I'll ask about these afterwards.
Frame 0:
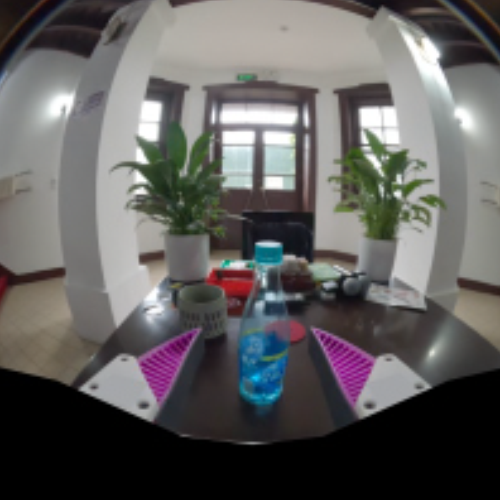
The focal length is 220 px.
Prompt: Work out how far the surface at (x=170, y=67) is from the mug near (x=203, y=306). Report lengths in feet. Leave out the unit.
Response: 14.3

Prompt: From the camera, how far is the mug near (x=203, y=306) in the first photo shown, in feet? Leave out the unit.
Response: 1.3

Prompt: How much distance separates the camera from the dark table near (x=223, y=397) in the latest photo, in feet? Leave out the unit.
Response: 0.9

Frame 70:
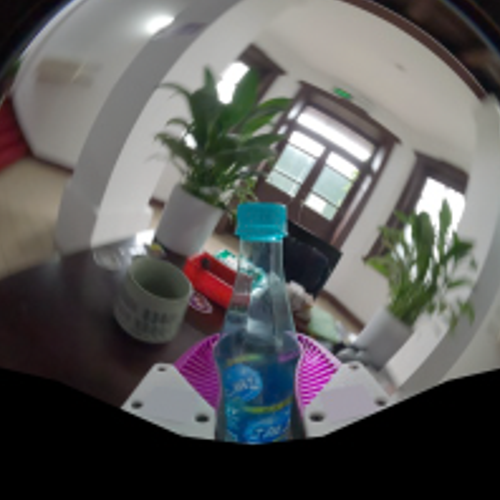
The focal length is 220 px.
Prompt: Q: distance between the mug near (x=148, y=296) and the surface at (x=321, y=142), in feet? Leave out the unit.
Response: 12.8

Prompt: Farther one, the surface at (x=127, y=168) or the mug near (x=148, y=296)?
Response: surface at (x=127, y=168)

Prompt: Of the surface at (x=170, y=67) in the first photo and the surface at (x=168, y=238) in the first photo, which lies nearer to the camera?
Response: surface at (x=168, y=238) in the first photo

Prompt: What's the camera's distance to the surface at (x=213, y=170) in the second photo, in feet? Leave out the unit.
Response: 1.8

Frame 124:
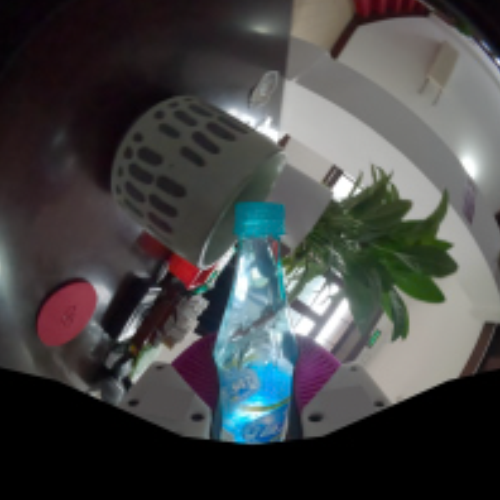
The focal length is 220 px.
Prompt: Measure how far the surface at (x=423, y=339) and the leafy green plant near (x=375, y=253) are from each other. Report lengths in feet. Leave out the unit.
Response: 10.4

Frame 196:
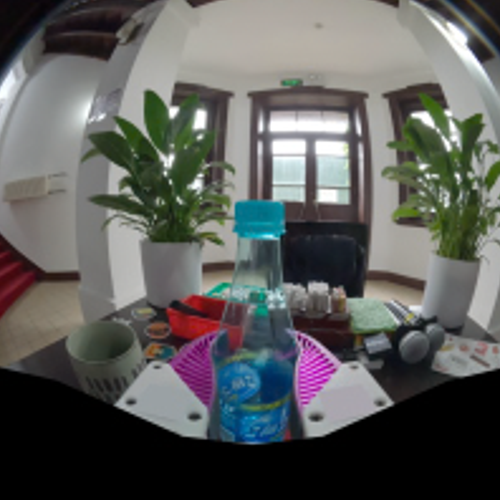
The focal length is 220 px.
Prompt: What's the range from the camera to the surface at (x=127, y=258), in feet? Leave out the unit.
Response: 3.9

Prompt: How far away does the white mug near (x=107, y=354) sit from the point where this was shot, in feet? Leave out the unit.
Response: 0.8

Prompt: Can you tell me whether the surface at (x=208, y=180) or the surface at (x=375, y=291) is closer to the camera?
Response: surface at (x=375, y=291)

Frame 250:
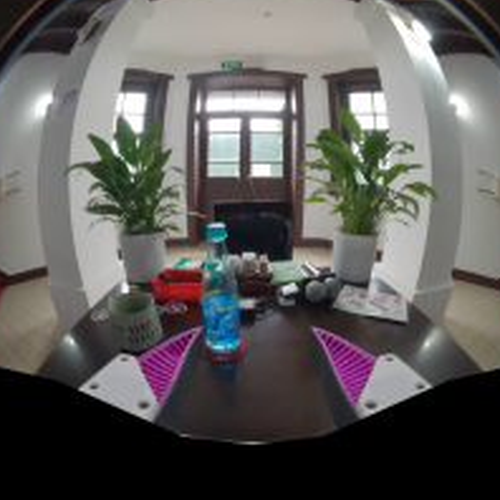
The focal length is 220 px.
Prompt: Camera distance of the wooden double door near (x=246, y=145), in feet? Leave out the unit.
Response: 11.6

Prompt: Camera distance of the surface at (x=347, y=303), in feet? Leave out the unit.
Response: 1.8

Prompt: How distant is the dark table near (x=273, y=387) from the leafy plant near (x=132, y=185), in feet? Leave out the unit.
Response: 1.8

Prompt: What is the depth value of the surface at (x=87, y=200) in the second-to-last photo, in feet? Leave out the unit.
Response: 3.4

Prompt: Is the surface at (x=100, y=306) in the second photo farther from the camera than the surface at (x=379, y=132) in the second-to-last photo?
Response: no

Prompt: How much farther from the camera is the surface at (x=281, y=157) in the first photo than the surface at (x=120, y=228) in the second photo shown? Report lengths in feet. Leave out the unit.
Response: 7.9

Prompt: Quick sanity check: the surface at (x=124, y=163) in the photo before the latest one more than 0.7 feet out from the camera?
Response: yes

